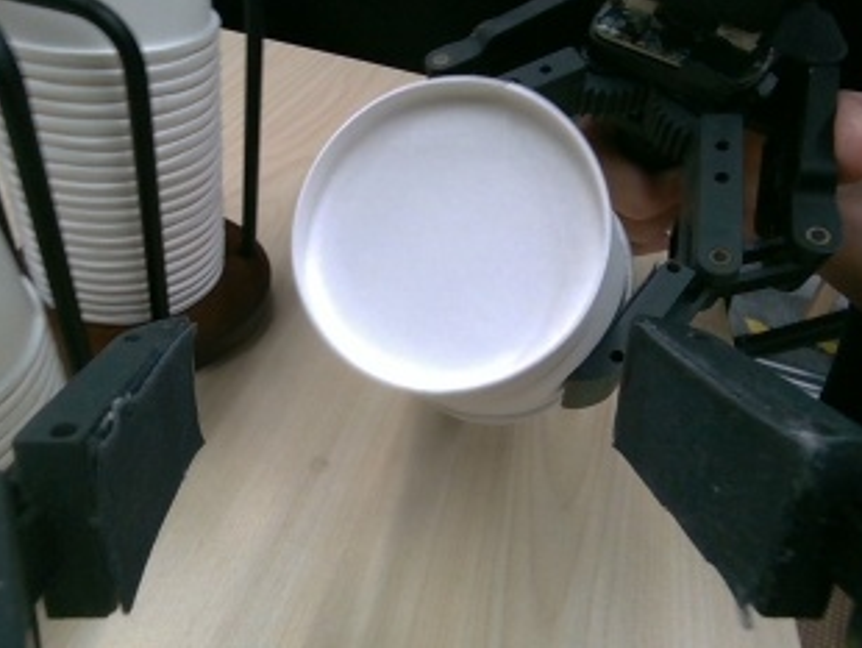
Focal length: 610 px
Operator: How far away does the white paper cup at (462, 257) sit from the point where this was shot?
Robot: Looks like 10 cm.
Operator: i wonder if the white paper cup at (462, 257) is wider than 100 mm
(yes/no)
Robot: no
